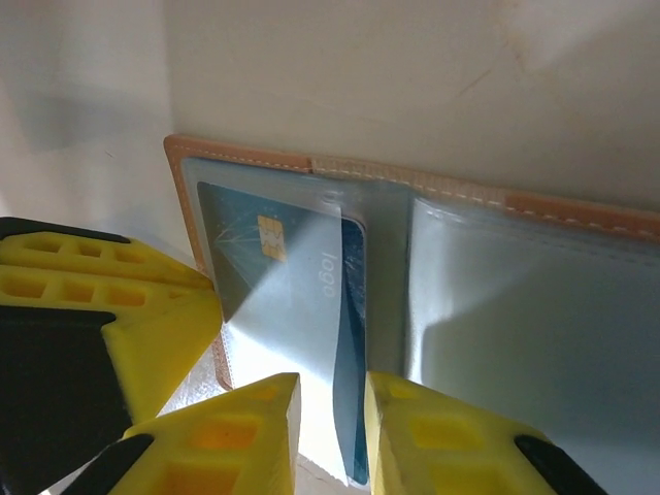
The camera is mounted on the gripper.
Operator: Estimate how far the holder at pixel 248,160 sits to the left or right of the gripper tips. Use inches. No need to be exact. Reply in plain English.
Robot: 1 inch to the left or so.
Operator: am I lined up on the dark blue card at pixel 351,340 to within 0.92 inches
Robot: yes
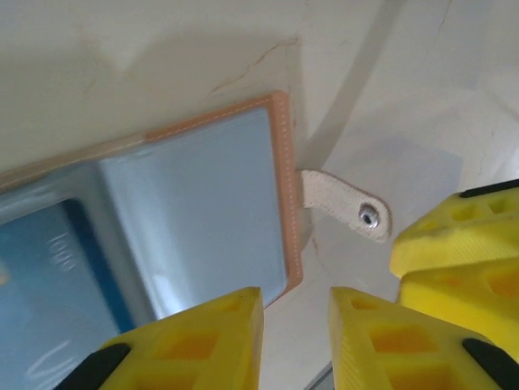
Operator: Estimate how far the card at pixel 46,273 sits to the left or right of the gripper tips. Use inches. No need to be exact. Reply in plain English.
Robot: 3 inches to the left or so.
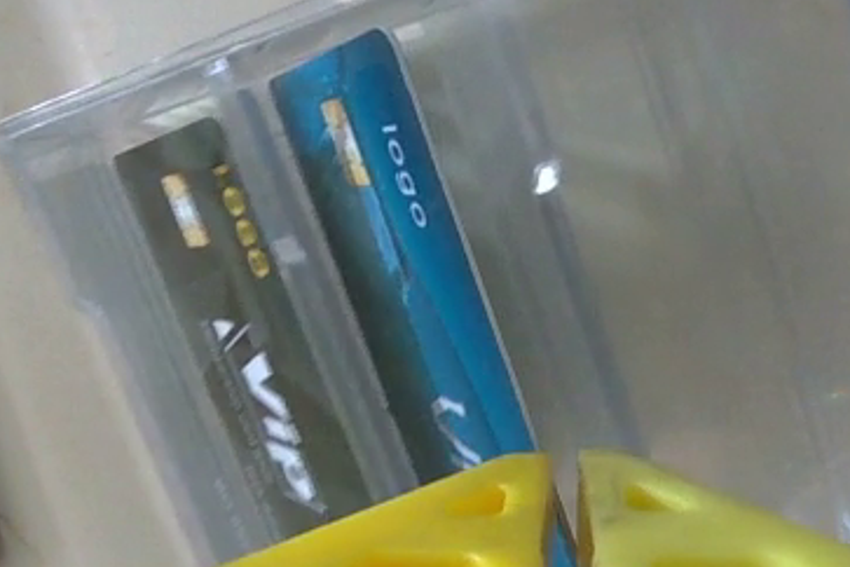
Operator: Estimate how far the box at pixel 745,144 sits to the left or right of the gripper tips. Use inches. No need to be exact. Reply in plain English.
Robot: 1 inch to the right or so.
